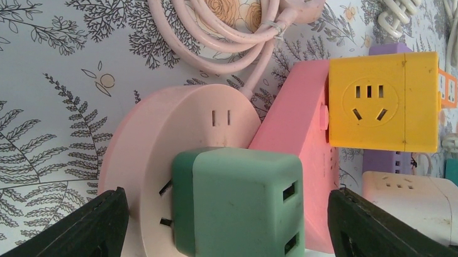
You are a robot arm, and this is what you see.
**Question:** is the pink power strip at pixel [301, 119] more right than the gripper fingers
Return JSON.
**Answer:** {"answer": true}

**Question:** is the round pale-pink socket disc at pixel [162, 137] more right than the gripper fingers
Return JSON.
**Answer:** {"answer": false}

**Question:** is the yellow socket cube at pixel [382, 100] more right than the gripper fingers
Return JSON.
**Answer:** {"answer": true}

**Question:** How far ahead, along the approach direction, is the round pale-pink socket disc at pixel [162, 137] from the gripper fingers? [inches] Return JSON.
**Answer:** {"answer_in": 0.7}

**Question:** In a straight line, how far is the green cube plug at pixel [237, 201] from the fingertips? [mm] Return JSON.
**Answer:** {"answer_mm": 9}

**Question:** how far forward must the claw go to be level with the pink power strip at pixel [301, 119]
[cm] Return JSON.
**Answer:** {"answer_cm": 6.8}

